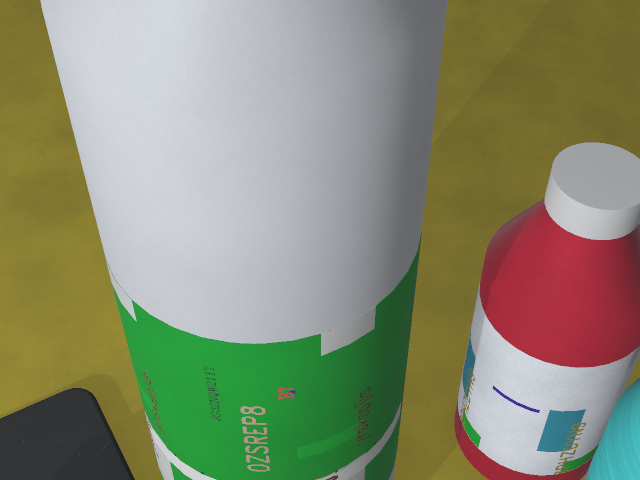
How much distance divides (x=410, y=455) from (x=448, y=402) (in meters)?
0.031

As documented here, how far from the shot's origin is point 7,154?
0.508 meters

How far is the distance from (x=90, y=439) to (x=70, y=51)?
0.232 metres

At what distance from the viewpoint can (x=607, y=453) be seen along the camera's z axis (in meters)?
0.228

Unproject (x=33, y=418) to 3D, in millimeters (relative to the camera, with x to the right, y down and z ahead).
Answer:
(-118, 73, 385)

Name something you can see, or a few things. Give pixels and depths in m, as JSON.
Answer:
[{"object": "bottle", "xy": [555, 322], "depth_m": 0.297}]

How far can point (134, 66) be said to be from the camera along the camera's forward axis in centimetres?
17.5

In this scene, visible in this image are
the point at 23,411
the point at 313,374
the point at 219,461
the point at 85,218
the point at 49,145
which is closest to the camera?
the point at 313,374

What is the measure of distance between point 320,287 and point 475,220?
26.7 cm

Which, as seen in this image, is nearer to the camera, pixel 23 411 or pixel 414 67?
pixel 414 67

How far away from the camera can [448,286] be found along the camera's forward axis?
44.4 cm

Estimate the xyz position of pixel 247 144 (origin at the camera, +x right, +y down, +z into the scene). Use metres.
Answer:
(-0.014, -0.019, 0.182)

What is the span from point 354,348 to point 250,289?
0.042 meters

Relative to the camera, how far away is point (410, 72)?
0.622ft

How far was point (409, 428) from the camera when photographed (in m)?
0.391

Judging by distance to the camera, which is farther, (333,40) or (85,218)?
(85,218)

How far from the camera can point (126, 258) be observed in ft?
0.739

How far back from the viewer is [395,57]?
0.182m
